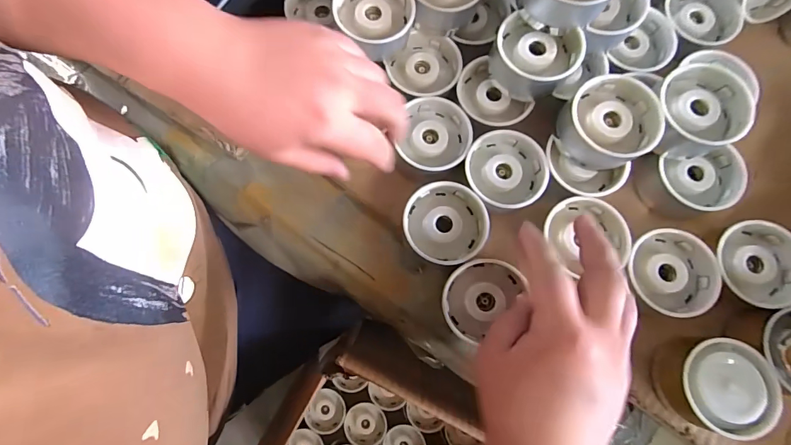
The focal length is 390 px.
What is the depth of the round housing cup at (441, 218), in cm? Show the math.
Edges: (402, 223), (489, 223)
Physical size: about 7.3 cm
Size in pixels = 489 - 402 = 87 px
Depth = focal length * physical size / size in pixels = 390 * 7.3 / 87 = 32.7 cm
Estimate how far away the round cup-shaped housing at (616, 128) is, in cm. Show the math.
Edges: (556, 122), (665, 122)
Physical size: about 8.7 cm
Size in pixels = 665 - 556 = 109 px
Depth = focal length * physical size / size in pixels = 390 * 8.7 / 109 = 31.1 cm
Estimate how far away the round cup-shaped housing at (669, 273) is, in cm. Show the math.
Edges: (627, 272), (720, 272)
Physical size: about 7.5 cm
Size in pixels = 720 - 627 = 93 px
Depth = focal length * physical size / size in pixels = 390 * 7.5 / 93 = 31.5 cm
